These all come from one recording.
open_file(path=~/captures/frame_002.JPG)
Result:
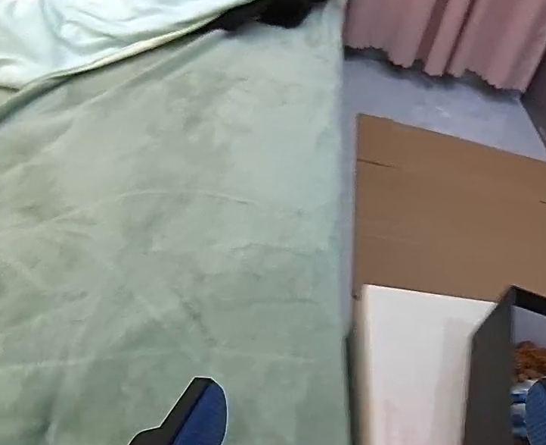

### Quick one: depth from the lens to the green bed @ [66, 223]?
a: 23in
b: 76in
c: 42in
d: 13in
d

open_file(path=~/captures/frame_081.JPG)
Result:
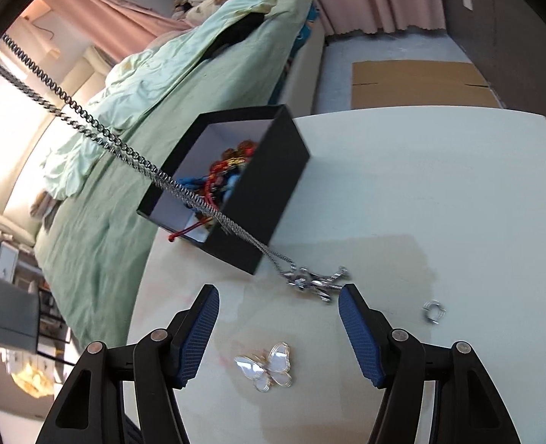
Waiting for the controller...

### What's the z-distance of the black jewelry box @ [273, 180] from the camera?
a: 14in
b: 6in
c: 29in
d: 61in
b

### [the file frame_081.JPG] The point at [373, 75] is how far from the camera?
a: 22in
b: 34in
b

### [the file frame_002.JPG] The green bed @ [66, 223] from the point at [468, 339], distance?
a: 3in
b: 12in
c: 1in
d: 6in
b

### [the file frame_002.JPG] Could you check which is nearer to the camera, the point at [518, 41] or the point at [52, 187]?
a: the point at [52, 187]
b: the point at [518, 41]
a

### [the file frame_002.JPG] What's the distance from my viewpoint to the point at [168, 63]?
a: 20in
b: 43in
a

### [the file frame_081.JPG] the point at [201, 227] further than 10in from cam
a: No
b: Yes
a

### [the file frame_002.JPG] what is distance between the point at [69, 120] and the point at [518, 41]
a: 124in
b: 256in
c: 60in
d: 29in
c

